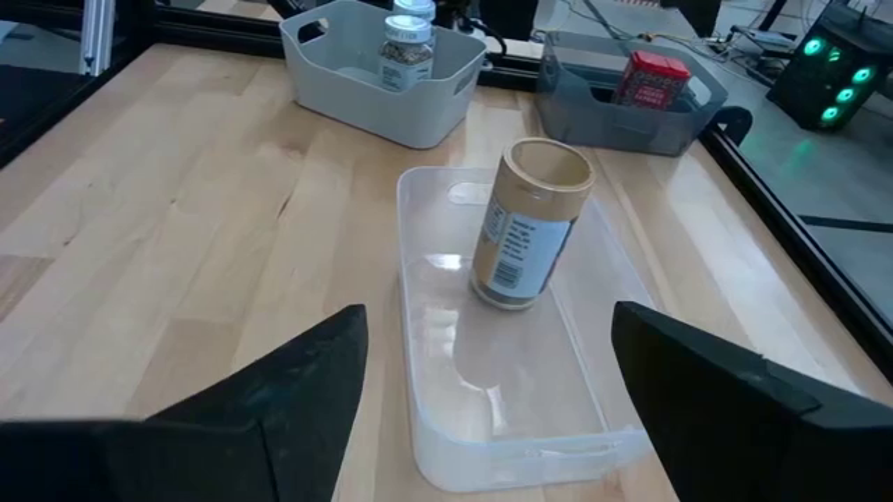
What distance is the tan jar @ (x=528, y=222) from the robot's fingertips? 17.6cm.
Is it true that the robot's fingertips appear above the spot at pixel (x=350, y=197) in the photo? No.
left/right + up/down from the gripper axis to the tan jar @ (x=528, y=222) Right by 3.9cm, down by 2.5cm.
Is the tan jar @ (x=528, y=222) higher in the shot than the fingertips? Yes.
